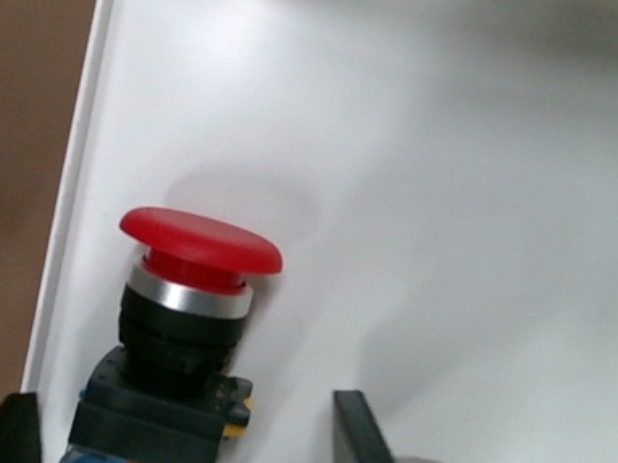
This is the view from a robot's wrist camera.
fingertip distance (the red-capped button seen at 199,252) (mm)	51
